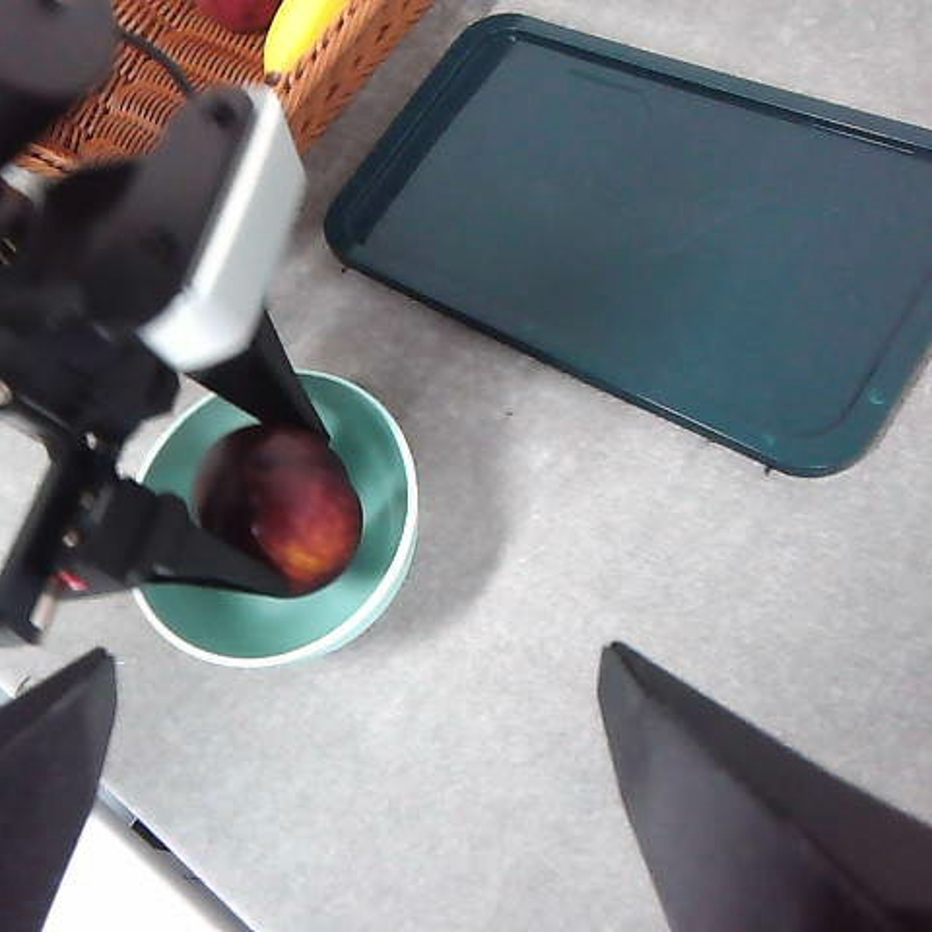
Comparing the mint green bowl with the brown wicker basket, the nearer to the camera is the mint green bowl.
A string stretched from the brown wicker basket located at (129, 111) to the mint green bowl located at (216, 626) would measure 13 inches.
